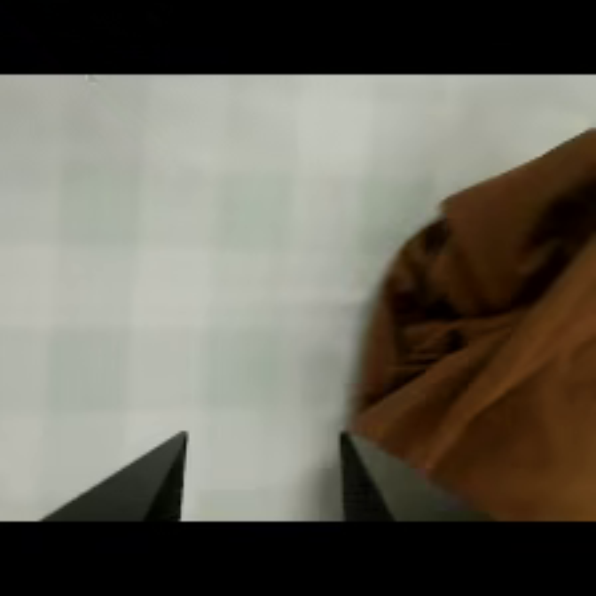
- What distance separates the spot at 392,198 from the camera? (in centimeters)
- Approximately 34.9 centimeters.
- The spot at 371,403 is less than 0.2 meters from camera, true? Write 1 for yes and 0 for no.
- 0
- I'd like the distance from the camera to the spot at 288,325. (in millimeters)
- The camera is 335 millimeters from the spot at 288,325.
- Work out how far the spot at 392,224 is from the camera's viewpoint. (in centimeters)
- Around 34.8 centimeters.
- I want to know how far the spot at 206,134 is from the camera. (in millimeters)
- Somewhere near 331 millimeters.
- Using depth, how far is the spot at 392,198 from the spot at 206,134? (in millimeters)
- About 111 millimeters.
